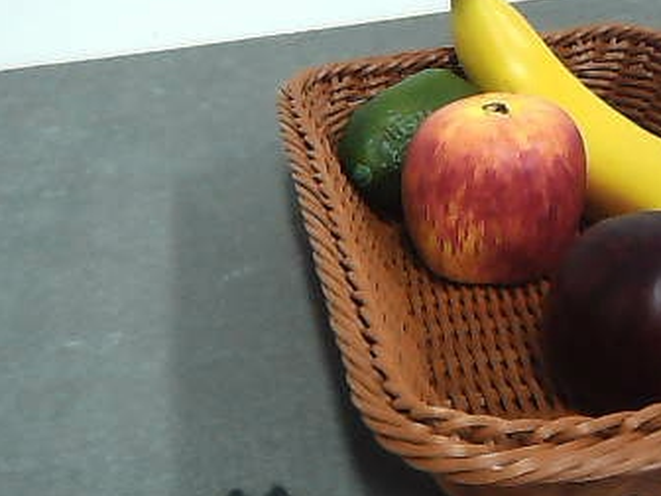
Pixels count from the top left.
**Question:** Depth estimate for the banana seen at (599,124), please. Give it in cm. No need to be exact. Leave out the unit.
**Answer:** 39

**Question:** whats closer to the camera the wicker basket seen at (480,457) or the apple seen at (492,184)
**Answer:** wicker basket

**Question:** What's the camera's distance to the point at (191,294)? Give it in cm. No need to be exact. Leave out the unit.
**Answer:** 39

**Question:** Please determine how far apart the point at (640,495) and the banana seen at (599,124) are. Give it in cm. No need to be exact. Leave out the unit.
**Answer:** 19

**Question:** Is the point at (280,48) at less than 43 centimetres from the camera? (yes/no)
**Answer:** no

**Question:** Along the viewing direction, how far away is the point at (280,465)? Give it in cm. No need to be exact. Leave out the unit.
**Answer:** 29

